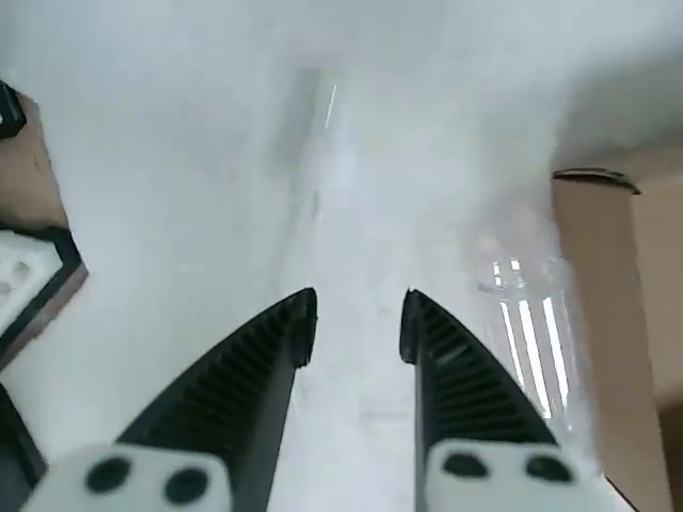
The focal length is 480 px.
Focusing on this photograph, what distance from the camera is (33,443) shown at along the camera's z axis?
21.3 cm

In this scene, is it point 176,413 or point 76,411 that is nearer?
point 176,413

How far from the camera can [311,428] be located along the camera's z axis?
0.22 meters

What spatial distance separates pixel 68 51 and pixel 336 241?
5.04 inches

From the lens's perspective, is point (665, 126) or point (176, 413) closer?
point (176, 413)

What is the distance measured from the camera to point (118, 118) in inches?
7.55

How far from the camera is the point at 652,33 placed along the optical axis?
0.20 meters

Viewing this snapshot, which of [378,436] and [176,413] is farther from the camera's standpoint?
[378,436]

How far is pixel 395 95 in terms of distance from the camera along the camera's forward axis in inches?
7.82

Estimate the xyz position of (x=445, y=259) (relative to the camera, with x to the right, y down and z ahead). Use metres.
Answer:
(0.042, 0.002, 0.211)

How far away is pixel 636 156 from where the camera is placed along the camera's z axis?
0.666 ft

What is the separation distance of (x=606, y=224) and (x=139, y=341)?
0.19m

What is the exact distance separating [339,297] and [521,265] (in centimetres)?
8.2

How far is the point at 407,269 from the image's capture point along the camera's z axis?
0.691ft

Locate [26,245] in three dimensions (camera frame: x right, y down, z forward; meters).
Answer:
(-0.128, -0.004, 0.190)

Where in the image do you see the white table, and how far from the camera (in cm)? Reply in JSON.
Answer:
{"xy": [161, 161], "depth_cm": 19.5}

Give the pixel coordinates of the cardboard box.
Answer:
(598, 289)

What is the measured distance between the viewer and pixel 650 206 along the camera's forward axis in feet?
0.69

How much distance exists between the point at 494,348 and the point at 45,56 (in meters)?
0.22
